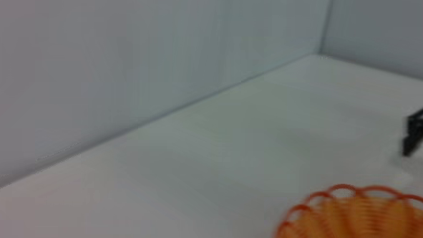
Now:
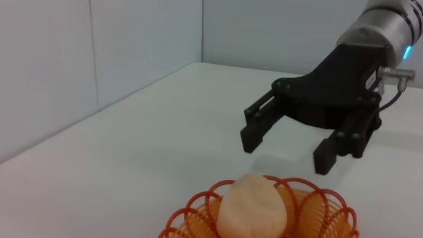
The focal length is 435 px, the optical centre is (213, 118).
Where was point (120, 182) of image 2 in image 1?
[235, 164]
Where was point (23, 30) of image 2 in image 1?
[170, 10]
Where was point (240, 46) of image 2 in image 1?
[365, 43]
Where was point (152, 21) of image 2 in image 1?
[282, 10]
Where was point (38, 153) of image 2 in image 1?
[164, 122]
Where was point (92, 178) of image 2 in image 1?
[210, 156]
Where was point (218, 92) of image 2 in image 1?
[335, 89]
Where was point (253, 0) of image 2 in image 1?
out of view
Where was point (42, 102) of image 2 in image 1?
[174, 77]
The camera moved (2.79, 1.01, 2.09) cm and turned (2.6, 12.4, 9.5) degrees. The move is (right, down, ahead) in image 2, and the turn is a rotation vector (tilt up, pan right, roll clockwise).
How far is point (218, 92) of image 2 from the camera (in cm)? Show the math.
Same point in image 1: (335, 89)
Lens distortion: small
Corrected for the turn = (335, 89) rotated by (-2.6, -12.4, -9.5) degrees = (233, 98)
Parallax in x = 233 - 218 = 15 px
Pixels from centre = 233 - 213 = 20 px
Depth = (focal length * move right - pixels from centre * move ahead) / parallax = (435 * 2.79 - 20 * 2.09) / 15 = (1213.65 - 41.8) / 15 = 1171.85 / 15 = 78.1 cm
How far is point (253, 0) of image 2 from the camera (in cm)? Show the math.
Same point in image 1: out of view, so can't triangulate
Depth by eye ≈ 87.9 cm
